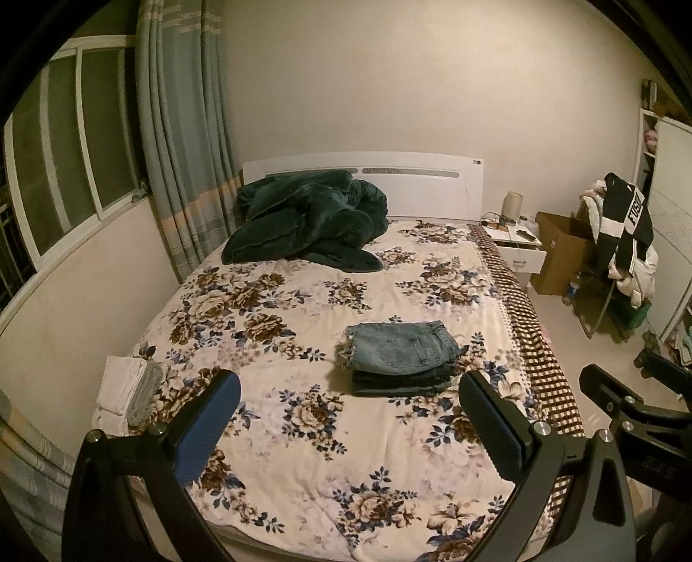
Depth reading at the cardboard box at x=558, y=255 in m? Digits only.
1.51

I'm trying to tell which is farther from the camera, the nightstand at x=517, y=246 or the floral bedspread at x=302, y=432.
nightstand

Need to know if the dark green blanket at x=302, y=220 is further from the camera than the white headboard at x=424, y=172.
no

What distance is the spot at pixel x=349, y=377 from the camera at in m? Digits only.
0.79

Which of these two is further from the camera: the spot at pixel x=447, y=399, the spot at pixel x=527, y=151?
spot at pixel x=527, y=151

